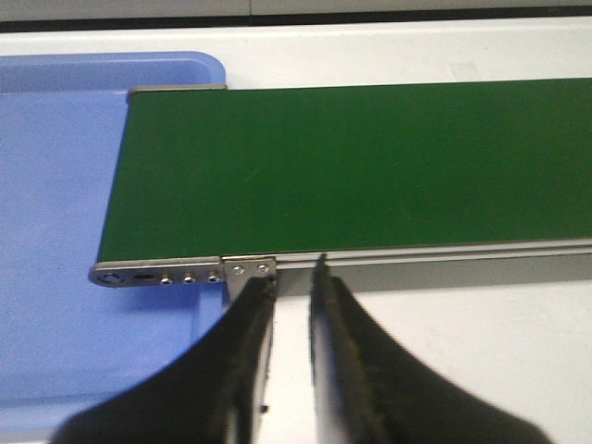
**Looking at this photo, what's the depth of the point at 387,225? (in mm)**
300 millimetres

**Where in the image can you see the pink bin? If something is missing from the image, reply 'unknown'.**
unknown

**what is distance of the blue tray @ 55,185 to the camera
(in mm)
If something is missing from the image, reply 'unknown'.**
385 millimetres

